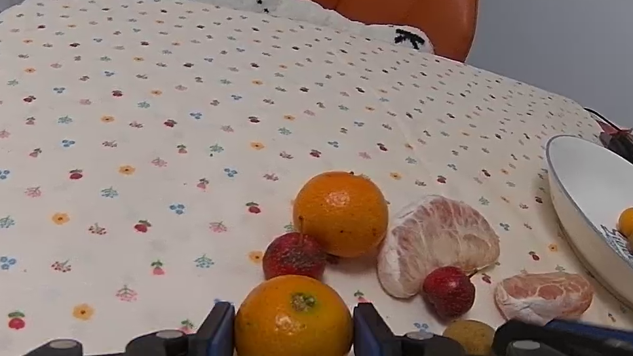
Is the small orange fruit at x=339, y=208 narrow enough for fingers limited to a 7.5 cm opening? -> yes
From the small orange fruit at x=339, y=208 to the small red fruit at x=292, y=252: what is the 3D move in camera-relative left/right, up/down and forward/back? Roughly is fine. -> 2 cm left, 2 cm down and 1 cm back
